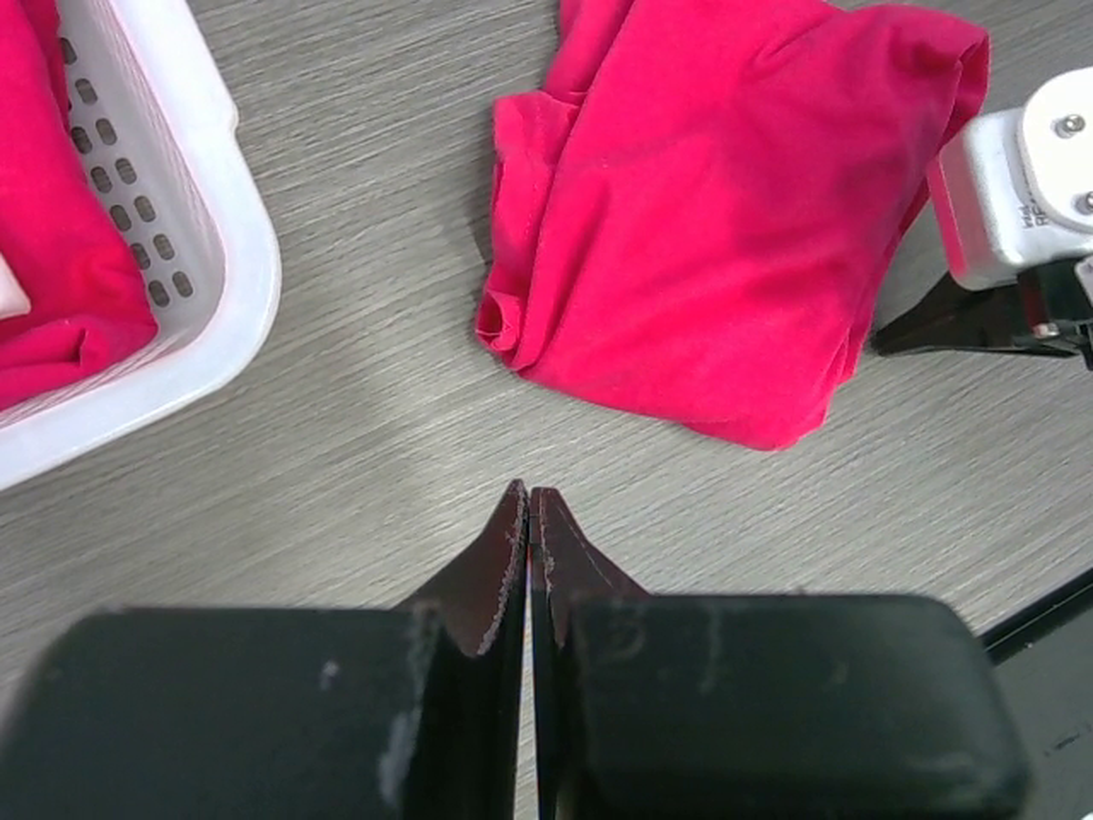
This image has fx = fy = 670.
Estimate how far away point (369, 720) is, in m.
0.031
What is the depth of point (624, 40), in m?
0.270
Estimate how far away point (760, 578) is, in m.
0.327
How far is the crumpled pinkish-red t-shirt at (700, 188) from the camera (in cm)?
28.9
